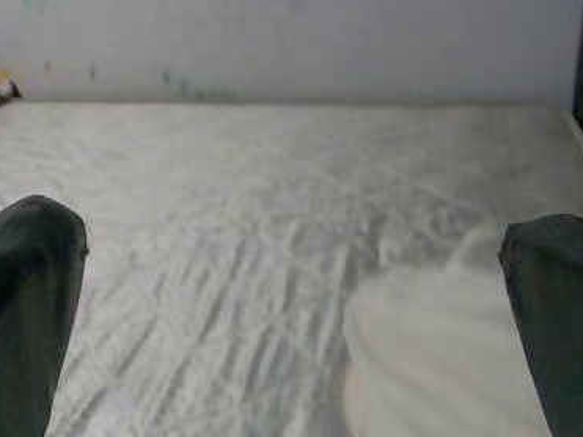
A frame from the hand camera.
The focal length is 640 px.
1. depth from camera for point (409, 225)
Tell me briefly.
Looks like 89.6 cm.
2. Can you tell how far point (517, 146) is from the camera? Tell me briefly.
It's about 110.6 cm away.
3. Of point (227, 244) and point (451, 165), which is a longer way from the camera? Tell me briefly.
Probably point (451, 165).
